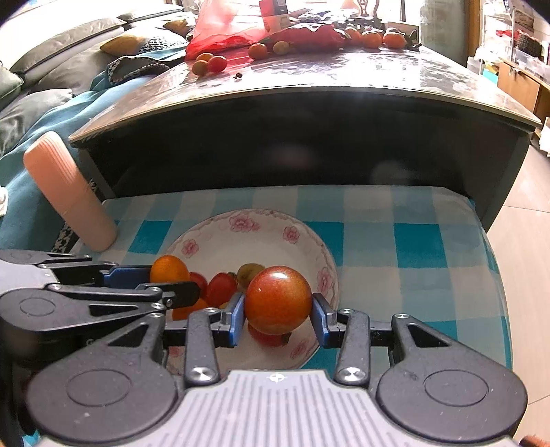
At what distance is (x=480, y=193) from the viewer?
0.846 ft

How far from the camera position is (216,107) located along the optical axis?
0.234m

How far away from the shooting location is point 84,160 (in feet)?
1.073

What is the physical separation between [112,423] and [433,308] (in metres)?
0.244

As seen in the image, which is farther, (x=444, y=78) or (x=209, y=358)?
(x=444, y=78)

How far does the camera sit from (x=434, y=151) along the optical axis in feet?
0.769

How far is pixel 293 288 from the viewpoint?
12.8 cm

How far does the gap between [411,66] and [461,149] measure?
13.2 cm

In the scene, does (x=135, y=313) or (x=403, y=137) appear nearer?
(x=135, y=313)

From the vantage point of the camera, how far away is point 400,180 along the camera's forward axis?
27.7cm

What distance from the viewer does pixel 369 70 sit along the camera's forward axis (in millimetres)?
225

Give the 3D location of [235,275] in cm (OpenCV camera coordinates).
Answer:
(-3.9, 3.5, 23.8)

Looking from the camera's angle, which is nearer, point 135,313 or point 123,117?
point 135,313

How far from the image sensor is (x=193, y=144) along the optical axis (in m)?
0.284

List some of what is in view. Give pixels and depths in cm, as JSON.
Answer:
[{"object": "smooth red tomato", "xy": [277, 300], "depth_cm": 12.4}, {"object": "floral white porcelain plate", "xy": [219, 248], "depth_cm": 27.0}]

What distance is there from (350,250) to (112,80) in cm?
73.5

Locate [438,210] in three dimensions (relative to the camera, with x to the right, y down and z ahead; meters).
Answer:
(0.190, -0.033, 0.257)

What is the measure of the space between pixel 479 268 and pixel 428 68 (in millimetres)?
269
